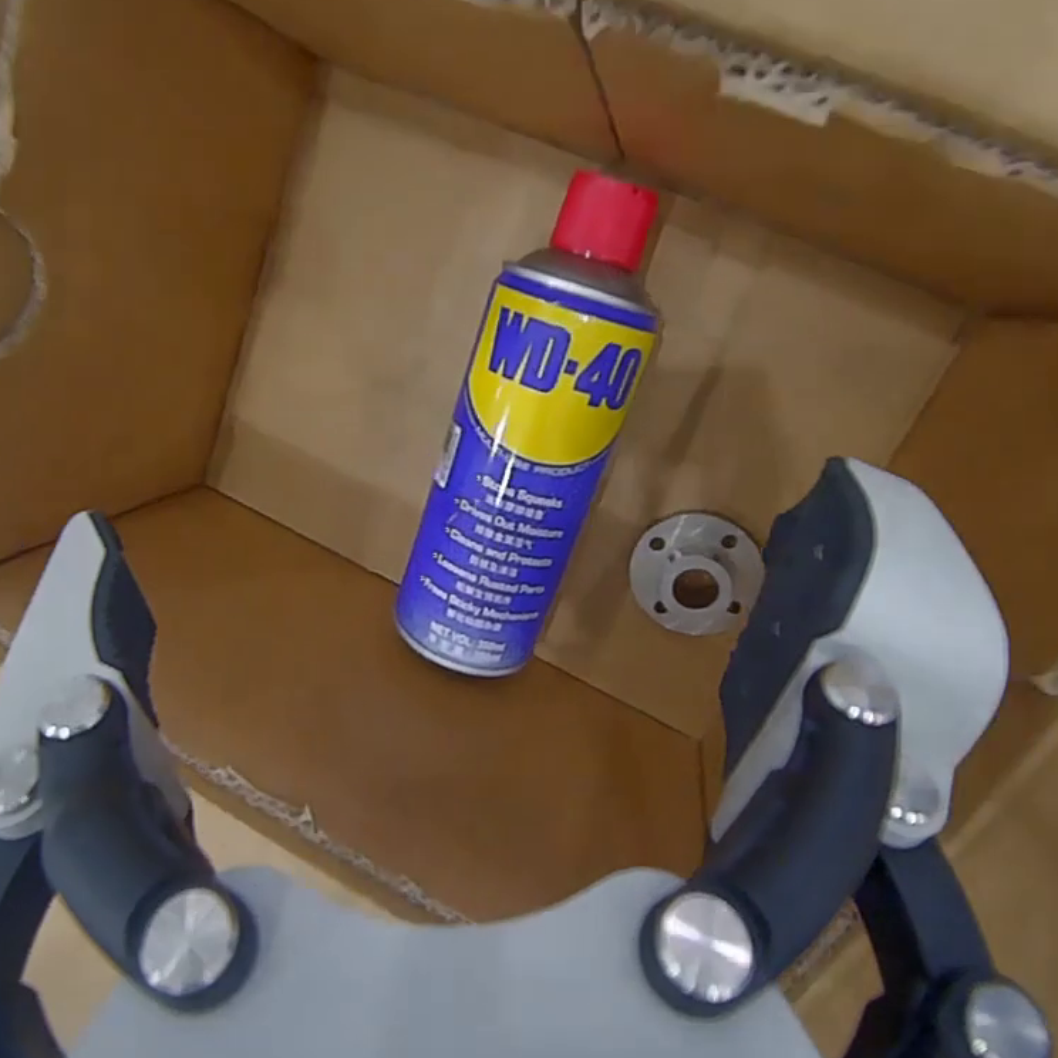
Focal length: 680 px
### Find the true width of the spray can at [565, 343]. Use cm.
I'd put it at 6.1 cm.

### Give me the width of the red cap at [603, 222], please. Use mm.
Close to 33 mm.

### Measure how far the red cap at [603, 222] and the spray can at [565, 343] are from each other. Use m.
I get 0.047 m.

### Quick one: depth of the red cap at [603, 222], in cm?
I'd estimate 23.9 cm.

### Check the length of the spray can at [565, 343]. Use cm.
19.7 cm or so.

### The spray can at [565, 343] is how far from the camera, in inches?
The camera is 9.2 in from the spray can at [565, 343].

